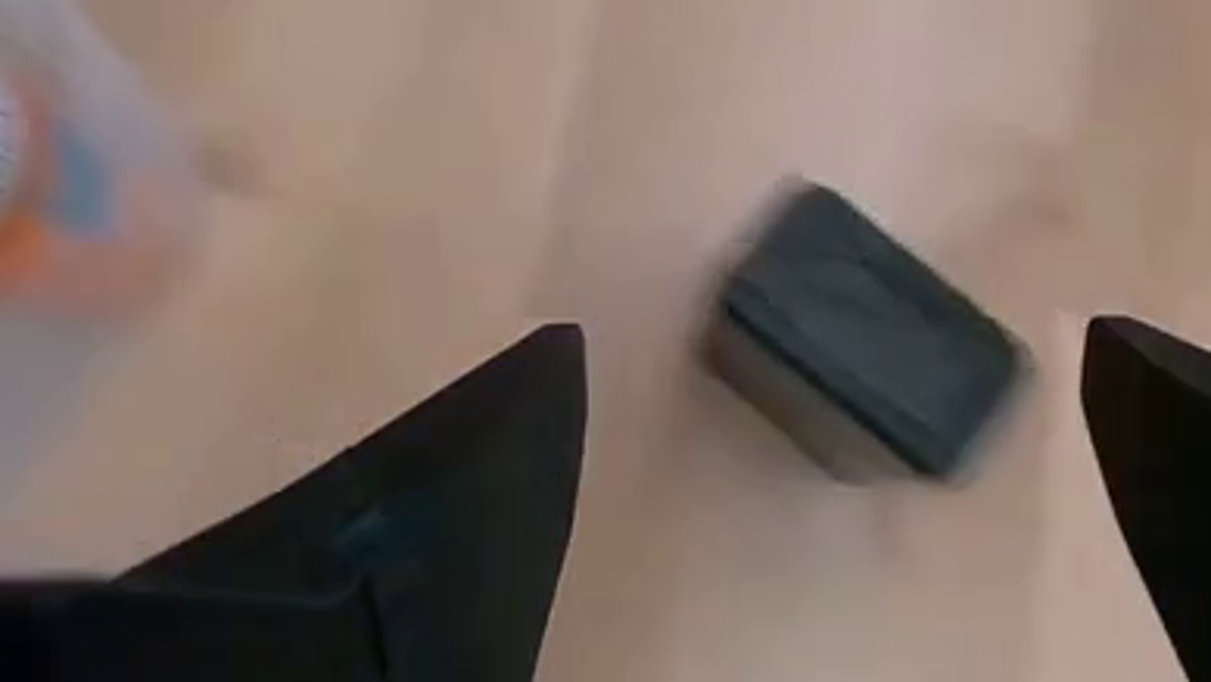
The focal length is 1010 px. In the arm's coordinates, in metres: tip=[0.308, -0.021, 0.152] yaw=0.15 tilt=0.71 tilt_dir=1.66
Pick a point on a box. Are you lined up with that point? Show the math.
Box: at (870, 331)
Spot straight below the gripper: (731, 486)
Error right in the image ≈ 0.020 m
Error up in the image ≈ 0.021 m
Image right, in the arm's axes = (cos(yaw), sin(yaw)) = (cos(0.15), sin(0.15)) = (0.989, 0.149)
Image up, in the arm's axes = (-sin(yaw), cos(yaw)) = (-0.149, 0.989)
Move = error right × image right + error up × image up = 0.020 × (0.989, 0.149) + 0.021 × (-0.149, 0.989) = (0.017, 0.024) m
Target = tip + move = (0.308, -0.021) + (0.017, 0.024) = (0.325, 0.003) m
Length of the move = √(0.017² + 0.024²) = 0.029 m
Lined up (within 0.02 m)? 0.029 ≥ 0.02, so no
